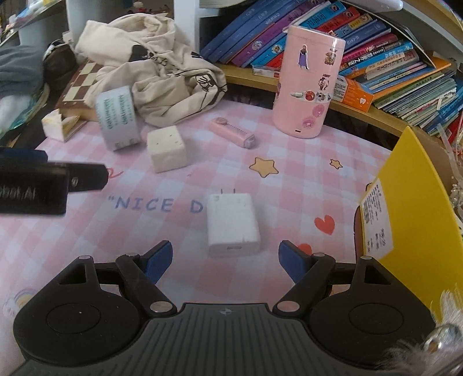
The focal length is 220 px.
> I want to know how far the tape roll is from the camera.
8.7 inches.
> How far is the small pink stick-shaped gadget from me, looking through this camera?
11.1 inches.
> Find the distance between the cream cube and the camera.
9.2 inches.
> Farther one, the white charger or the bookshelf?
The bookshelf.
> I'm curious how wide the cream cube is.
1.7 inches.
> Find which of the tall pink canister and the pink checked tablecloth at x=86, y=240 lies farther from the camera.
The tall pink canister.
